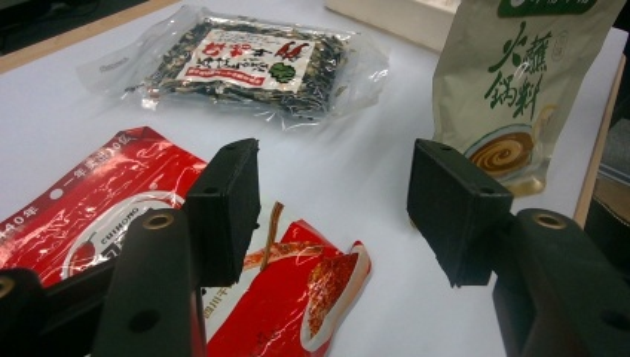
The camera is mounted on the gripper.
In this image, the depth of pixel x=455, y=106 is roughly 19.3 centimeters.
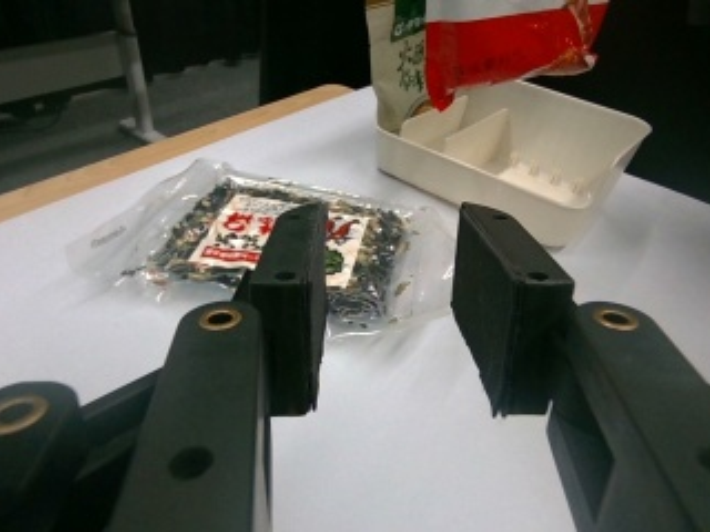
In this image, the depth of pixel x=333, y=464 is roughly 25.8 centimeters.
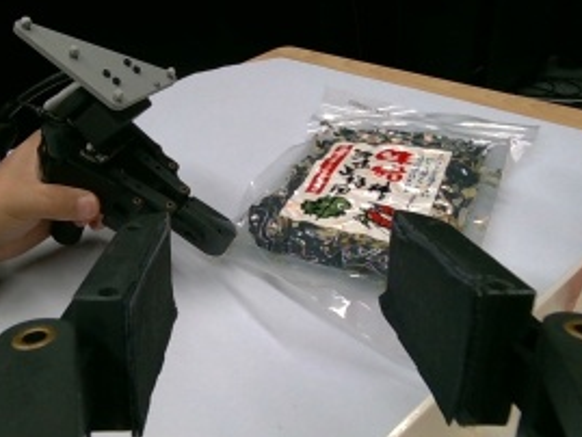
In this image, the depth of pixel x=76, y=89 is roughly 26.1 centimeters.
